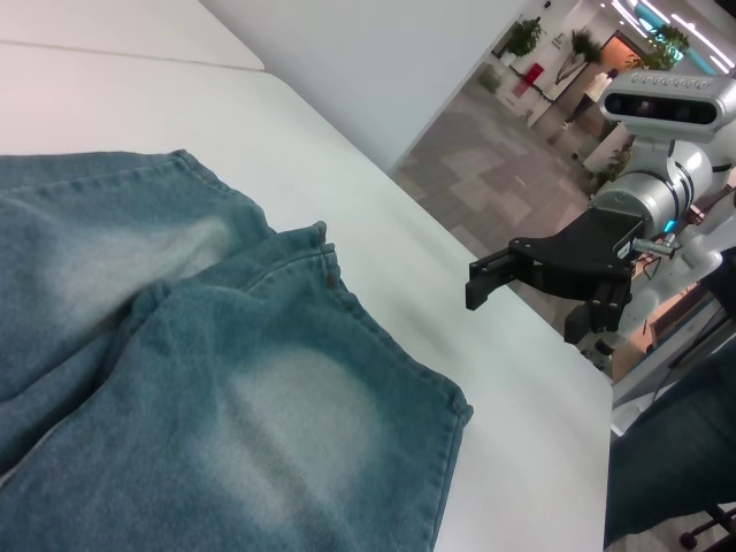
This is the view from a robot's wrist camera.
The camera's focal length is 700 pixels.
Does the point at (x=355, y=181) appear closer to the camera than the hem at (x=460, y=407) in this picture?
No.

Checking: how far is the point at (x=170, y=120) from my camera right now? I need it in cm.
Roughly 61.0 cm.

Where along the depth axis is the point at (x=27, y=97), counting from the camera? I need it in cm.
Roughly 49.1 cm.

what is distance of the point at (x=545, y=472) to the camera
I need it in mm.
Roughly 555 mm.

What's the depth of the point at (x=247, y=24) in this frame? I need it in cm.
Roughly 95.6 cm.

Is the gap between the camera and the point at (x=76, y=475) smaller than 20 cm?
No.

